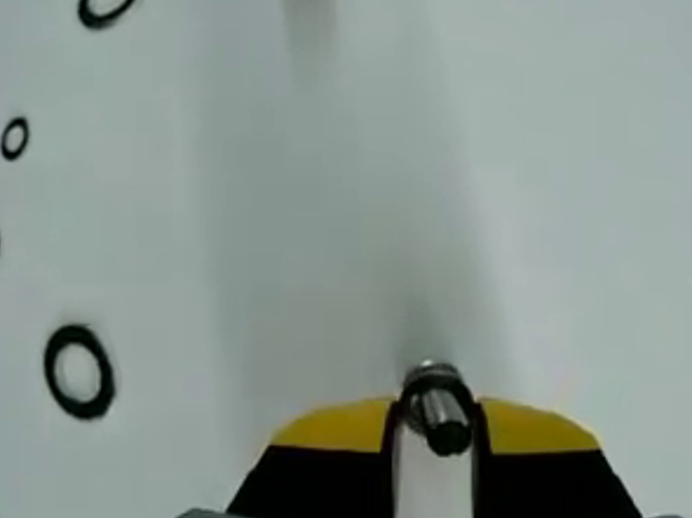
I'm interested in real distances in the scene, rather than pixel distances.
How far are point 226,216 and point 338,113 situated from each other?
52mm

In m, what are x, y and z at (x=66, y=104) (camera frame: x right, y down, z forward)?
(-0.118, -0.058, 0.176)

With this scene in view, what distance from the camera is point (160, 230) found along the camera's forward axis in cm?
16.6

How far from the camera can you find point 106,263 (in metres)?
0.17

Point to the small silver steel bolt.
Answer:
(435,397)

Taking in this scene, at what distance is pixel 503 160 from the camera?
0.516ft

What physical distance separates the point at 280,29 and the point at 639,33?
0.14 meters

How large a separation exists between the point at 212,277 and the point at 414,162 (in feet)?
0.25

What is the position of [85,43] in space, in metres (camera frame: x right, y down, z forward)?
(-0.115, -0.086, 0.178)

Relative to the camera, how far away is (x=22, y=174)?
17.5cm

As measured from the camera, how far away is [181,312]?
16.3 centimetres

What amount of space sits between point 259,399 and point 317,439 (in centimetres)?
7.3

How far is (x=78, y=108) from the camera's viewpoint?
0.573 feet

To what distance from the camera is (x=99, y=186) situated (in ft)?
0.56

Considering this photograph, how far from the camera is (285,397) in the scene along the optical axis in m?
0.16
